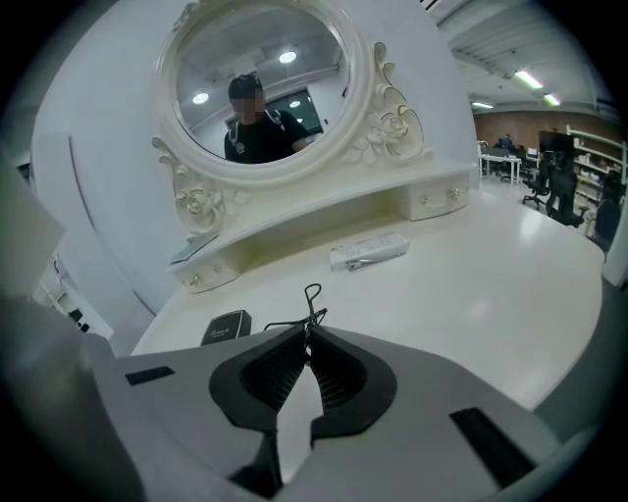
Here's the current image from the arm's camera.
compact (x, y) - <227, 326>
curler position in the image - <311, 296>
